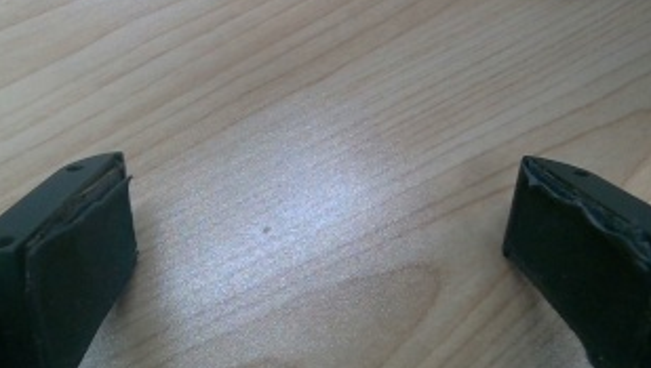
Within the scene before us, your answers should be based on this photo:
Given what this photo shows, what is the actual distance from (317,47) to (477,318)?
8.0 centimetres

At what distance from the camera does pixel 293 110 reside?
117 mm

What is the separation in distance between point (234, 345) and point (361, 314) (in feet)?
0.090

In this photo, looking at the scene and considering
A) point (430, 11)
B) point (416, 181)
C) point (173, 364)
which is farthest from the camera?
point (430, 11)

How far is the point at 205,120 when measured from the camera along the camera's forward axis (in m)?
0.114

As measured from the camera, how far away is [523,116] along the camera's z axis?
0.124m

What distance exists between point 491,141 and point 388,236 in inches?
1.51

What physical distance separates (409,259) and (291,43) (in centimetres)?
6.7

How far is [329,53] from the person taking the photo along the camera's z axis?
0.415 ft

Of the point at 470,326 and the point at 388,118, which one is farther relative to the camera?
the point at 388,118

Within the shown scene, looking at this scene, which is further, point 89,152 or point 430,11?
point 430,11

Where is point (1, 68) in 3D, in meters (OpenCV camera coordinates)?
(-0.085, -0.031, 0.114)

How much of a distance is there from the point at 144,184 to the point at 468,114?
84mm

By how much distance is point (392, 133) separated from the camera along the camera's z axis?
4.63 inches

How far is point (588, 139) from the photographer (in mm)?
123

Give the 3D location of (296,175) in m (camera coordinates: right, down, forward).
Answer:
(-0.007, -0.002, 0.110)

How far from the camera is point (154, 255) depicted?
0.098m

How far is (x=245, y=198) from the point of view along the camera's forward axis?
0.106 meters

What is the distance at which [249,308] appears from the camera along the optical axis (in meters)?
0.096

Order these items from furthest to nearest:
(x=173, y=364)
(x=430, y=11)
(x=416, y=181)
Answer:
(x=430, y=11) → (x=416, y=181) → (x=173, y=364)

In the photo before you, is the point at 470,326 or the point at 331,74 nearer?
the point at 470,326

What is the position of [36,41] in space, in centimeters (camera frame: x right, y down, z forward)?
(-7.9, -3.9, 11.9)

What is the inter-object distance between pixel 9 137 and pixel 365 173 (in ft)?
0.288
